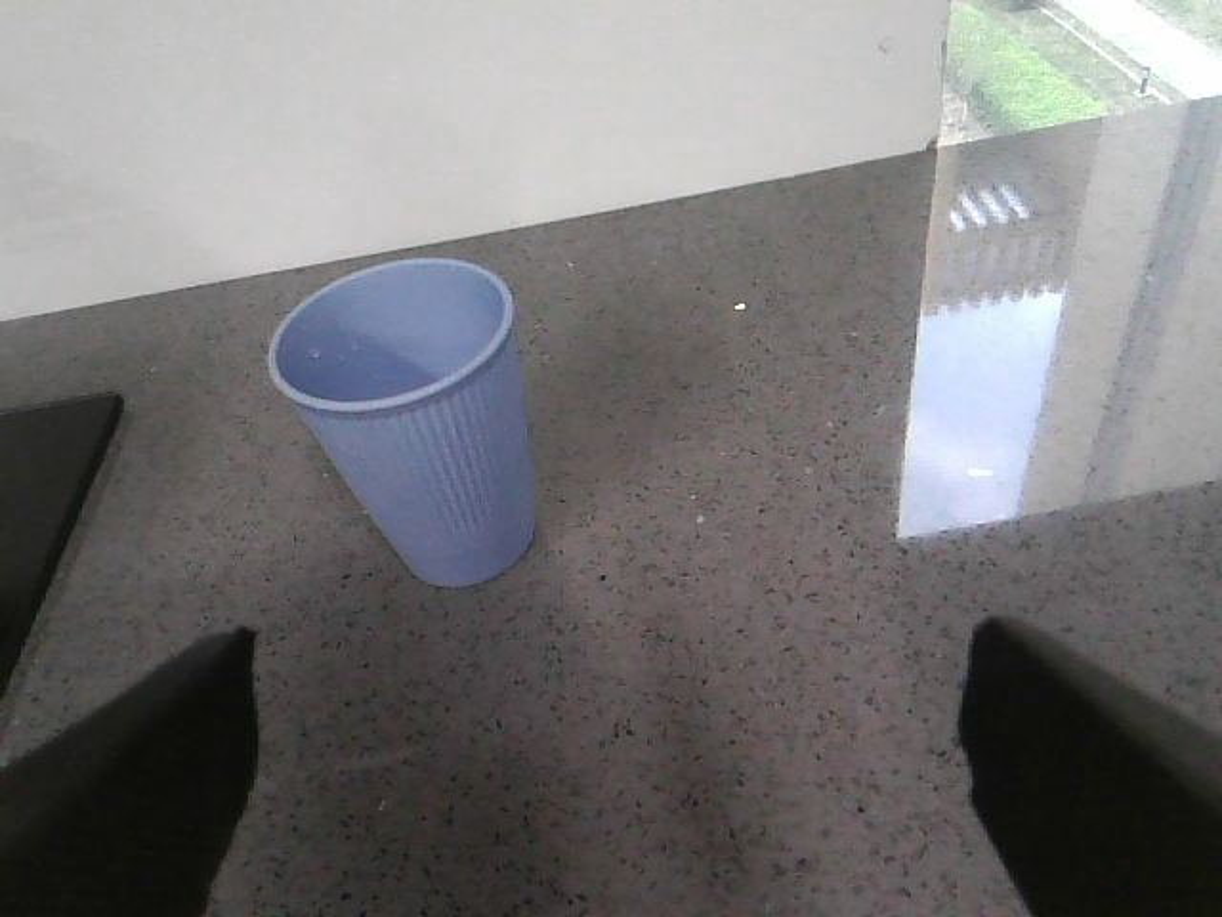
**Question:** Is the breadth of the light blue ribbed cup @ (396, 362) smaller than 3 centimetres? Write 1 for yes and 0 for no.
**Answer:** 0

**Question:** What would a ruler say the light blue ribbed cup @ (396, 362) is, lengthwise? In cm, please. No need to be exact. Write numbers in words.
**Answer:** Twelve centimetres

